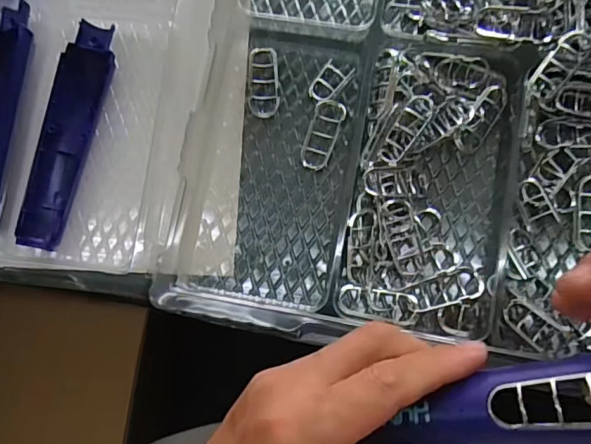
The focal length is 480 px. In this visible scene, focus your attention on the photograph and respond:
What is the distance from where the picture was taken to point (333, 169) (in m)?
0.35

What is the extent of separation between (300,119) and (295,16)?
0.272ft

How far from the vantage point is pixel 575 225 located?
0.33 meters

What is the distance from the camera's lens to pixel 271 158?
355 mm

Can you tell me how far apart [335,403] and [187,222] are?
0.19 meters

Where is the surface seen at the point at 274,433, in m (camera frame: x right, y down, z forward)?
(-0.008, 0.083, 0.191)

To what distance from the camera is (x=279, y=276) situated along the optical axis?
0.34 metres

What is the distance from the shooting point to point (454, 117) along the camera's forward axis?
0.34 m

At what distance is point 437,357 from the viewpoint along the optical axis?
0.21m

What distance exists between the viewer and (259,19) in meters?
0.37

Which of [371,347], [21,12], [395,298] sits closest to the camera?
[371,347]

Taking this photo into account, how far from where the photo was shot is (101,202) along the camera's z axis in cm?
35.8

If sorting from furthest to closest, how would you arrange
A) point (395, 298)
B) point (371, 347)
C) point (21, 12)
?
1. point (21, 12)
2. point (395, 298)
3. point (371, 347)

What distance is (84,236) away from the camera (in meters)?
0.35

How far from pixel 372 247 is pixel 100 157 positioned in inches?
8.32

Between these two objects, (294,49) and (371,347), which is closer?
(371,347)

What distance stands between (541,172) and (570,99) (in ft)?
0.18

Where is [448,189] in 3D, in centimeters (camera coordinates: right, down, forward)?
(10.8, -2.3, 34.4)

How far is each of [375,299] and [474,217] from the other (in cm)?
9.0

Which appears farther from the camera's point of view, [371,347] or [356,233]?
[356,233]

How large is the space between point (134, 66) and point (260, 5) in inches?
4.25

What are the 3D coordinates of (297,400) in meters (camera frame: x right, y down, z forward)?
(0.001, 0.074, 0.201)
